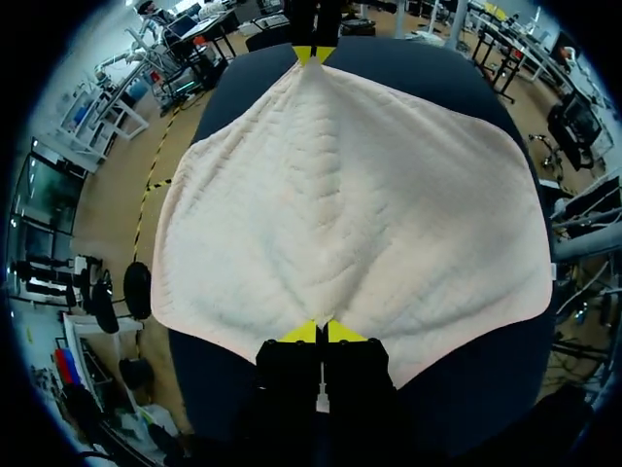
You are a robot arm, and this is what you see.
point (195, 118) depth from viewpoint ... 1.328 metres
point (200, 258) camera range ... 0.218 metres
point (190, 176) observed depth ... 0.250 metres
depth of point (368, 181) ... 0.191 metres
